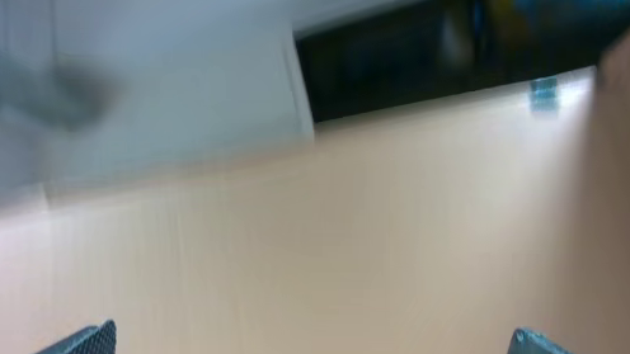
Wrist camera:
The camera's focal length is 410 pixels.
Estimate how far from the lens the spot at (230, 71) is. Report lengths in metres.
Somewhere near 2.761 m.
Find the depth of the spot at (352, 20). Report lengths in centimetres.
About 263.0 cm.
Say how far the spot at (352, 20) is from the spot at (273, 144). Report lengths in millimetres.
My estimate is 917 mm.
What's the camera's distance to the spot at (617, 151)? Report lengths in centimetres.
Looks like 74.5 cm.
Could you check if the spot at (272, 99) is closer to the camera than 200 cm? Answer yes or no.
No.
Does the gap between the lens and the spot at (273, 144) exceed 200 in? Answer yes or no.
No.
